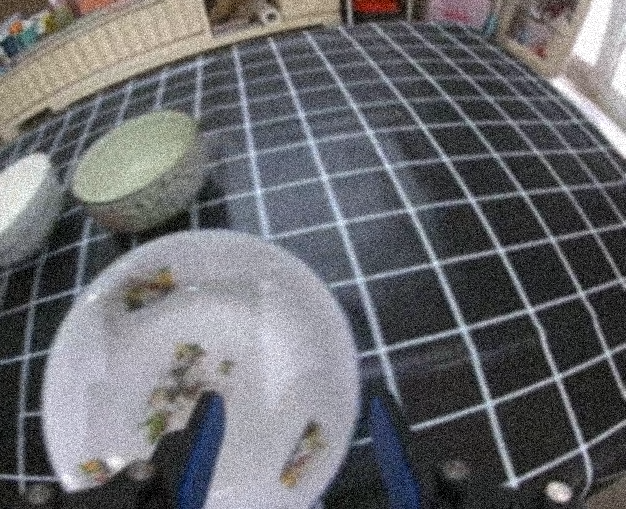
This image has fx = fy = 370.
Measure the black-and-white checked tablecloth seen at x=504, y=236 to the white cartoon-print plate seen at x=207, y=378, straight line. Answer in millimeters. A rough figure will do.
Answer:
About 219 millimeters apart.
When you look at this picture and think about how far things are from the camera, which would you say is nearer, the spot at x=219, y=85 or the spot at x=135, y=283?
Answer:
The closer one is the spot at x=135, y=283.
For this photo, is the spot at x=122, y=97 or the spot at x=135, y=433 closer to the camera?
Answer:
Pretty sure it's the spot at x=135, y=433.
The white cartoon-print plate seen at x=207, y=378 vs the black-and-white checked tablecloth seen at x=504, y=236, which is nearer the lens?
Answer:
The white cartoon-print plate, by the look of it.
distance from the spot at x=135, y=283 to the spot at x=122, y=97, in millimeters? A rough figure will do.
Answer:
~348 millimeters
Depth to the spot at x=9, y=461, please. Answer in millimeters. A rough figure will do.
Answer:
About 159 millimeters.
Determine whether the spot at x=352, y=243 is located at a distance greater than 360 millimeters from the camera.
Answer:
No
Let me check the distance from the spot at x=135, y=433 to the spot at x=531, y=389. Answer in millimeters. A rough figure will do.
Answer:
229 millimeters
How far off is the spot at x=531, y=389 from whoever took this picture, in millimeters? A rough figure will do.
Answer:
It's roughly 172 millimeters from the lens.
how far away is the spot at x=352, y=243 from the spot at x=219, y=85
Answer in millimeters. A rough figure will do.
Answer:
It comes to 278 millimeters.
